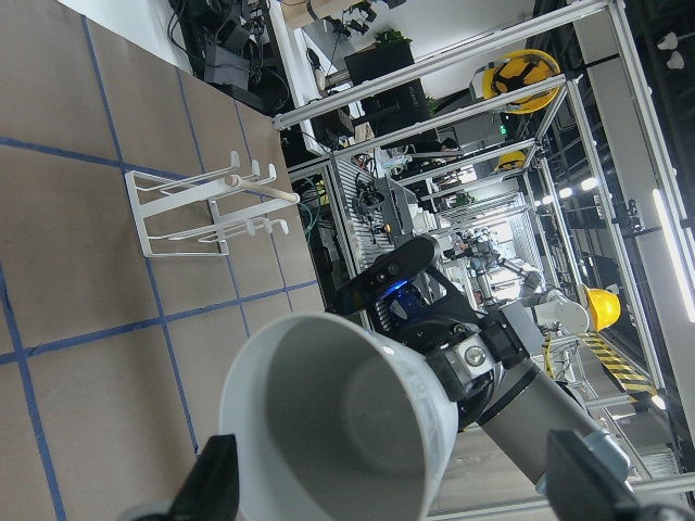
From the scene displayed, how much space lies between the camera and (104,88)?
760 millimetres

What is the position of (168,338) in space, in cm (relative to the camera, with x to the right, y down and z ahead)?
(-27.1, 11.3, 75.0)

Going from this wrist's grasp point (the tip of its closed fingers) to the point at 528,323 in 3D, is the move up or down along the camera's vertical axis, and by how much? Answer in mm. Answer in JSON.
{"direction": "up", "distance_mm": 26}

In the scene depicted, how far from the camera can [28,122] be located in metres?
0.61

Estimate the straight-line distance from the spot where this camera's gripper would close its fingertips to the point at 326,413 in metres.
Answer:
0.08

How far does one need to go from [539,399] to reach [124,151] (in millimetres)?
673

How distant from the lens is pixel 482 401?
309 millimetres

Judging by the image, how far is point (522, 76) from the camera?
6.464 feet

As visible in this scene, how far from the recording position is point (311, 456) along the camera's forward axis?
212mm

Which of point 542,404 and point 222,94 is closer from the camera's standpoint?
point 542,404

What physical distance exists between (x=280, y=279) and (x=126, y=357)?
22.12 inches

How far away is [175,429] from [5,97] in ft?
1.55

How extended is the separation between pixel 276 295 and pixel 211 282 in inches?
10.37

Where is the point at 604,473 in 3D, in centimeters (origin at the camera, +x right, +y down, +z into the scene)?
(6.0, 5.0, 11.8)

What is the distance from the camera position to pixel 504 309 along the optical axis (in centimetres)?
24.5

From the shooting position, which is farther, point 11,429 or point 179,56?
point 179,56

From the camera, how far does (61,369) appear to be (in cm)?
55.7

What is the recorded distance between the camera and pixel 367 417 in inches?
9.60

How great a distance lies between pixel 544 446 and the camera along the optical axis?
0.40m

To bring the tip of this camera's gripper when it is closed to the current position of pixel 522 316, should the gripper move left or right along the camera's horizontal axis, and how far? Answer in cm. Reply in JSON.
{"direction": "right", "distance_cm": 7.5}

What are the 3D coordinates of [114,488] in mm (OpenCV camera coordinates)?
(-274, 263, 582)

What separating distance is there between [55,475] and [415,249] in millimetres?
450

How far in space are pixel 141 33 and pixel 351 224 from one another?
114.5 cm

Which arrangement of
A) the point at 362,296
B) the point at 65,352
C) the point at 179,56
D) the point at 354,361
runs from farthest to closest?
the point at 179,56
the point at 65,352
the point at 362,296
the point at 354,361

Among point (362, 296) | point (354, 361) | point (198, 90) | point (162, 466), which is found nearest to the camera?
point (354, 361)

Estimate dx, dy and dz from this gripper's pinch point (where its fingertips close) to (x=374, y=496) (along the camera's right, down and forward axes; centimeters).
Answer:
(-0.3, 4.0, 4.9)

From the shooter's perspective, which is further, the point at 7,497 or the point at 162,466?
the point at 162,466
